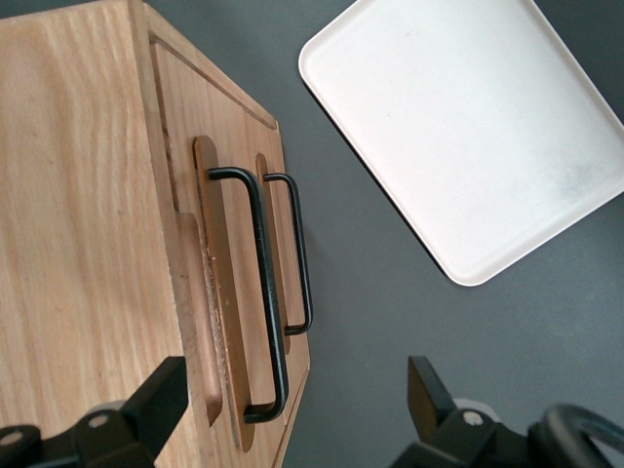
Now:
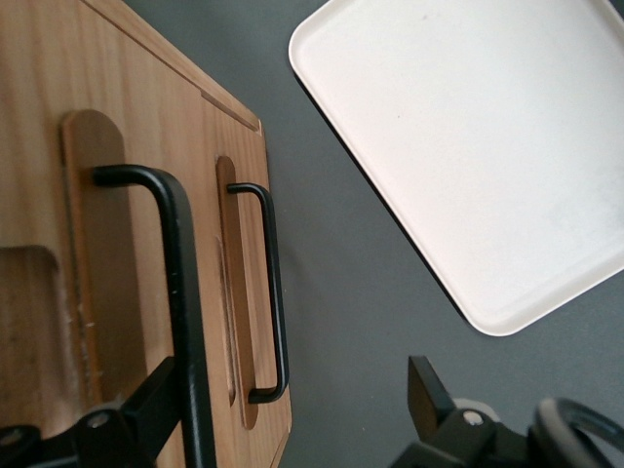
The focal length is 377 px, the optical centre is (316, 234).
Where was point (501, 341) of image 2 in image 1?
[473, 290]
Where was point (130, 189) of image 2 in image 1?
[221, 181]
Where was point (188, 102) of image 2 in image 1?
[238, 118]
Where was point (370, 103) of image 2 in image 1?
[365, 105]
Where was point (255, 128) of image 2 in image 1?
[274, 127]
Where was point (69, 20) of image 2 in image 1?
[190, 83]
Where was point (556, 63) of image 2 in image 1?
[511, 70]
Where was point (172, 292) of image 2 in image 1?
[257, 239]
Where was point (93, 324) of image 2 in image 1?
[215, 258]
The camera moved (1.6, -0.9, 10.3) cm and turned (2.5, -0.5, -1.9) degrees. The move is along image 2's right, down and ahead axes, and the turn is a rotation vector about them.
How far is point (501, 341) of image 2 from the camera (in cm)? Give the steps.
Match in image 1: (473, 290)
Lens distortion: small
Without the rotation = (473, 290) rotated by (-2.5, 0.5, 1.9) degrees = (476, 312)
Shift in y = 312 - 341 = -29 px
Pixels from centre = 312 - 234 = 78 px
Depth = (focal length * move down - pixels from centre * move ahead) / shift = (377 * (-0.9) - 78 * 10.3) / (-29) = (-339.3 - 803.4) / (-29) = -1142.7 / (-29) = 39.4 cm
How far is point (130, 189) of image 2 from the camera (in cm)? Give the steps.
Match in image 1: (221, 181)
Lens distortion: small
Without the rotation = (221, 181) rotated by (-2.5, 0.5, 1.9) degrees = (227, 195)
Shift in x = 227 - 130 = 97 px
Pixels from centre = 227 - 316 = -89 px
Depth = (focal length * move right - pixels from centre * move ahead) / shift = (377 * 1.6 - (-89) * 10.3) / 97 = (603.2 - (-916.7)) / 97 = 1519.9 / 97 = 15.7 cm
